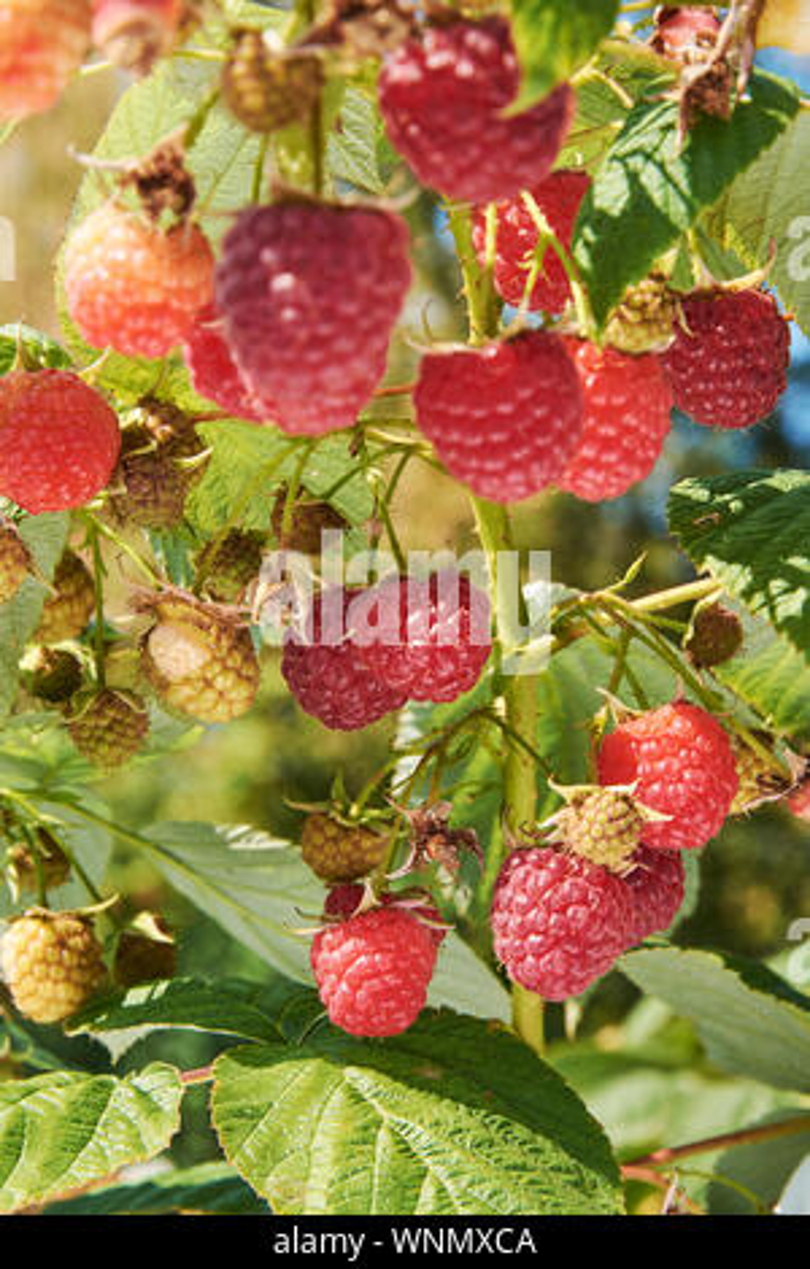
Estimate the true distance between the unripe green raspberry at (x=201, y=660) and the green leaf at (x=414, y=1124). Use millimeters. A rough figure will do.
The Euclidean distance from the unripe green raspberry at (x=201, y=660) to the green leaf at (x=414, y=1124) measures 64 mm.
How far into the scene is the ripe red raspberry at (x=311, y=306), counting from the camera, in millimeters? A rough figure will do.
The camera is separated from the ripe red raspberry at (x=311, y=306) by 223 mm.
Is distance camera to the unripe green raspberry at (x=201, y=660) smaller than 580 mm?
yep
what's the gap in depth from the point at (x=333, y=4) to the green leaf at (x=414, y=1124)
Use millimeters. A rough figure will do.
Depth-wise, the green leaf at (x=414, y=1124) exceeds the point at (x=333, y=4) by 71 mm.
